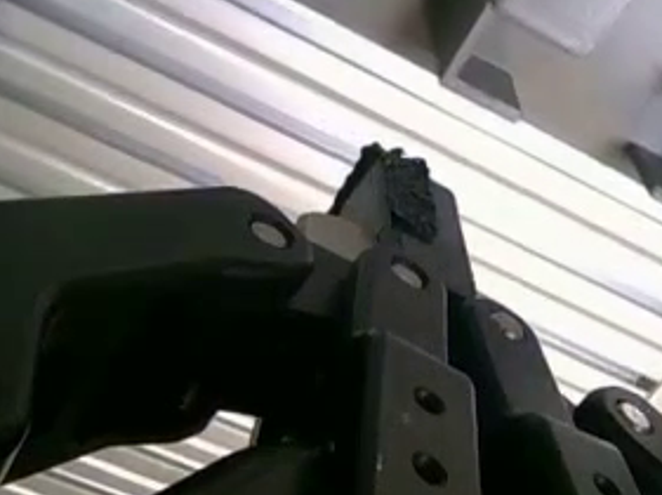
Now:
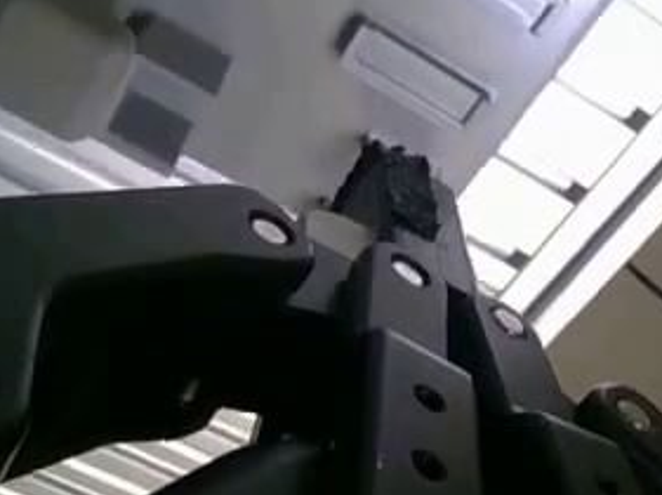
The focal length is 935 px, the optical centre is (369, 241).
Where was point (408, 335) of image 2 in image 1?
on the gripper
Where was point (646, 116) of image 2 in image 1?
out of view
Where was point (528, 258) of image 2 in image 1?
out of view
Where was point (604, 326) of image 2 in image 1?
out of view
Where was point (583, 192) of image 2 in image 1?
out of view
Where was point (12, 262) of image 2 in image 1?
on the gripper
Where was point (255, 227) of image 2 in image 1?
on the gripper
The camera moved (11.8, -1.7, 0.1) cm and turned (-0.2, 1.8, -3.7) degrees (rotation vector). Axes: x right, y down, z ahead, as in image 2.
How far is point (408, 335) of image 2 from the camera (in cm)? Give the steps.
Match in image 1: it moves with the camera, so can't triangulate
Estimated depth ≈ 10.4 cm
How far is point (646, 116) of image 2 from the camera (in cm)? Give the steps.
Match in image 1: out of view, so can't triangulate
Estimated depth ≈ 37.1 cm
